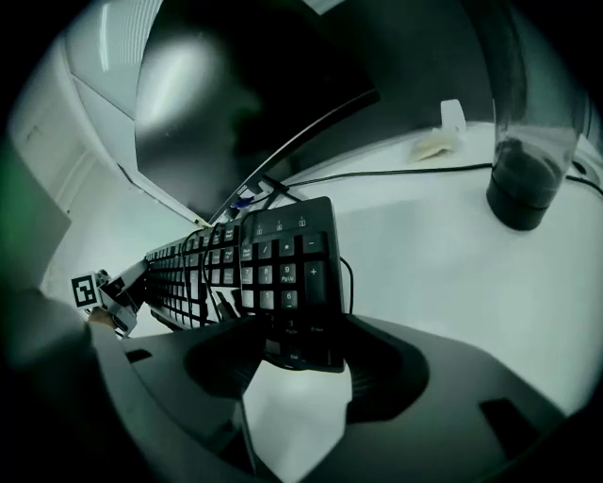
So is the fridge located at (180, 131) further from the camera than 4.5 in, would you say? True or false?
no fridge in view

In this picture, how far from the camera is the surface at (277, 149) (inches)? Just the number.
7.9

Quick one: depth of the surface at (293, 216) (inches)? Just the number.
3.8

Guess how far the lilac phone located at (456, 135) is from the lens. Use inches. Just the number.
not in this picture

